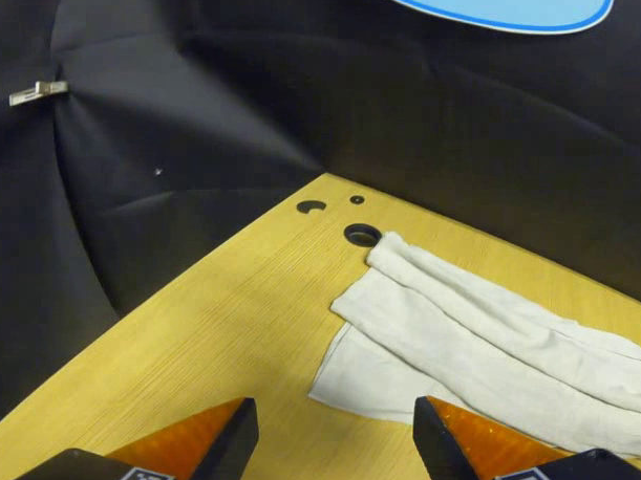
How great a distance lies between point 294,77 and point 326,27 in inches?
4.23

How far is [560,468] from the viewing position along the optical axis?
5.4 cm

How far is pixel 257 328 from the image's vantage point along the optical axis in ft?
1.065

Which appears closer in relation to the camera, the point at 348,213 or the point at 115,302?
the point at 348,213

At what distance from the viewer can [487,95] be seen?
1.041 ft

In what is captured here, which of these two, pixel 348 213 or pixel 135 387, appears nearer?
pixel 135 387

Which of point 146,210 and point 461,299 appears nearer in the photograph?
point 461,299

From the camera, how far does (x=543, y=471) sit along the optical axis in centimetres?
5.6

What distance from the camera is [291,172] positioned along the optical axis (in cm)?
60.2

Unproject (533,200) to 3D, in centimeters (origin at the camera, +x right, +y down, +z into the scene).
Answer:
(29.2, -6.6, 39.4)

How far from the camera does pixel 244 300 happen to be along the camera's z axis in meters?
0.355

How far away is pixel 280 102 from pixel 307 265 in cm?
30.0

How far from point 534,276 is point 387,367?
301 mm

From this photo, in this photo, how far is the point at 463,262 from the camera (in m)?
0.445

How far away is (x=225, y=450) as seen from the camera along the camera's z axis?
0.308 ft

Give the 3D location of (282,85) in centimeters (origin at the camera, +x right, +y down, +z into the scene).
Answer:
(-5.9, -26.6, 45.8)

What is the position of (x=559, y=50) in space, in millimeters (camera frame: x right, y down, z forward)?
(235, -223, 220)

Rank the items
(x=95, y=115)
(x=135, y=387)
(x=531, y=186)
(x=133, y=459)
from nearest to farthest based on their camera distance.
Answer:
1. (x=133, y=459)
2. (x=135, y=387)
3. (x=531, y=186)
4. (x=95, y=115)

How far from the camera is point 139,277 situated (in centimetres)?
64.4

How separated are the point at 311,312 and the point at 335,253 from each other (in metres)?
0.115

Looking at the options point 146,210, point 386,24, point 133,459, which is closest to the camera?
point 133,459

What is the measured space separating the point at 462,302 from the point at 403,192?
249mm

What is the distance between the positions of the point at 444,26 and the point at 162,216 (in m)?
0.594
